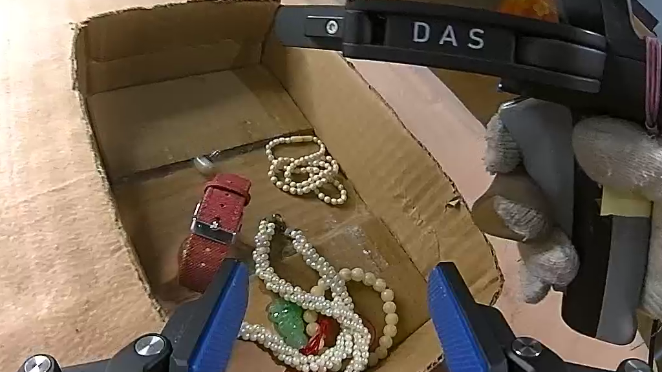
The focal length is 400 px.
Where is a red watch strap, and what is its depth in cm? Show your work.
Location: (215, 225)
Opposite edges: (191, 224), (234, 240)
Size in pixels = √((234 - 191)² + (240 - 224)²) = 46 px
Physical size ≈ 2.0 cm
Distance = focal length · physical size / size in pixels = 400 · 2.0 / 46 = 17.4 cm
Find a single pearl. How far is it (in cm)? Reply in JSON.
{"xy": [205, 164], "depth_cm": 24.6}
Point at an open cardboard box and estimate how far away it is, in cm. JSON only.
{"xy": [386, 148], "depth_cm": 26.1}
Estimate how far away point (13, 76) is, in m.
0.23
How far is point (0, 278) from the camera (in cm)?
15.2
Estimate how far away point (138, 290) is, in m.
0.19
